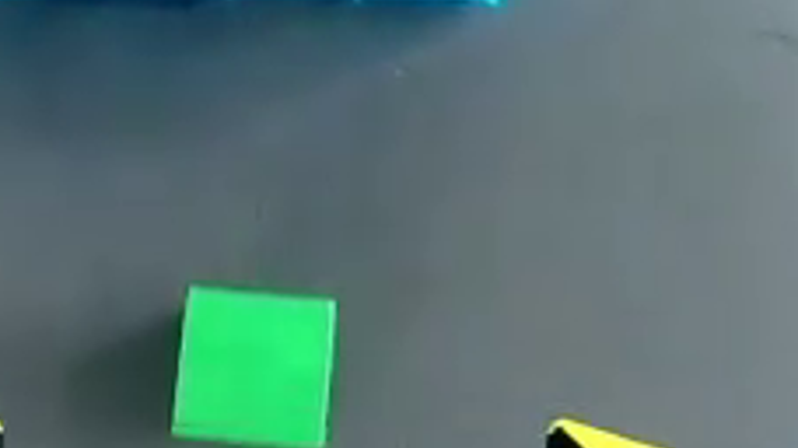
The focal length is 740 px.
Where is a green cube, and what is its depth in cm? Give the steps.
Pixel: (257, 351)
Opposite edges: (248, 446), (261, 296)
Apparent size = √((261 - 248)² + (446 - 296)²) = 151 px
Physical size ≈ 3.0 cm
Distance from the camera = focal length · physical size / apparent size = 740 · 3.0 / 151 = 14.7 cm
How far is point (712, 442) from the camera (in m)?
0.162
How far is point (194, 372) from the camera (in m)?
0.141
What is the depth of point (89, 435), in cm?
16.5
